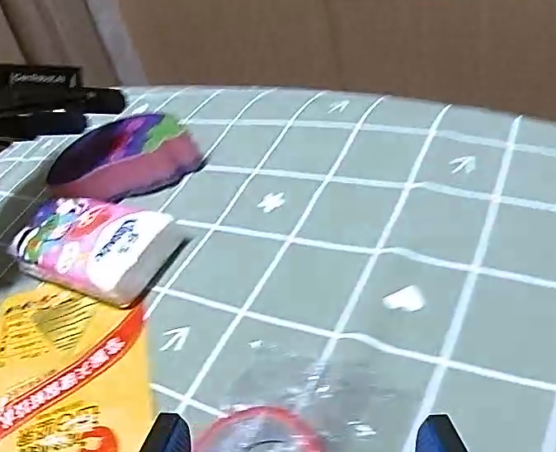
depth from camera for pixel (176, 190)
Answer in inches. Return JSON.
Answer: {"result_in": 12.7}
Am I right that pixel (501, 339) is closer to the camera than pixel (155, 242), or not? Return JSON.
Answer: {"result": true}
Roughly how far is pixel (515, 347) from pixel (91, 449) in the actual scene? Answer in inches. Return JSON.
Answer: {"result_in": 7.0}
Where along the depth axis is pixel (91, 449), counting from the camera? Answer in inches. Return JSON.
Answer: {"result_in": 7.5}
